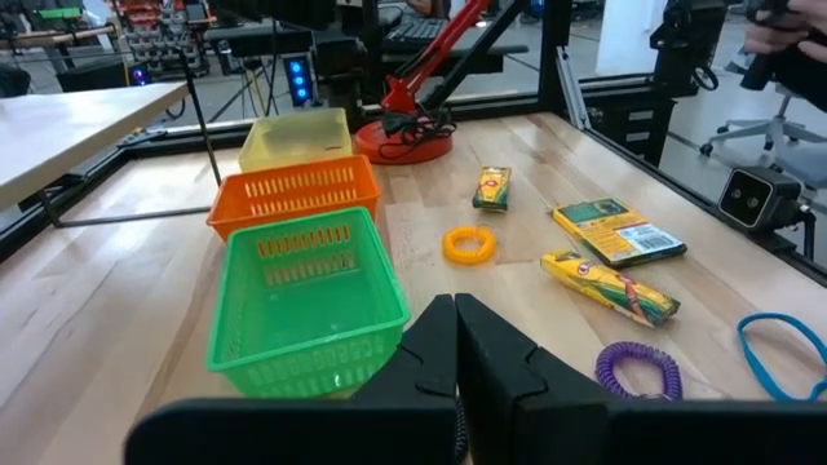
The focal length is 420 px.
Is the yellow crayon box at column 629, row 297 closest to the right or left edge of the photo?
right

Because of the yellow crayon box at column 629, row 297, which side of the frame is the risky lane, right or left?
right

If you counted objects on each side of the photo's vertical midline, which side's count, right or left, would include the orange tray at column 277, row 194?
left

